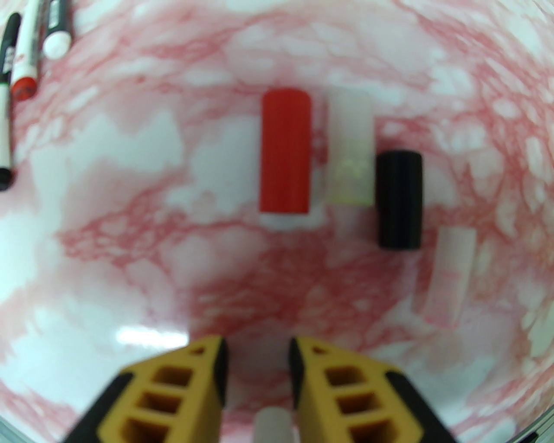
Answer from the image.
Lining the jaws up with the red cap at (285, 108) requires a translation of 0.2 inches to the right and 2.9 inches up.
Lining the jaws up with the small white cap at (56, 45) requires a translation of 4.1 inches to the left and 4.5 inches up.
Lining the jaws up with the black cap at (399, 182) requires a translation of 1.6 inches to the right and 2.2 inches up.
Depth-wise, along the approach, the red cap at (285, 108) lies in front of the fingers by 1.2 inches.
The axial distance from the jaws to the black cap at (399, 182) is 0.7 inches.
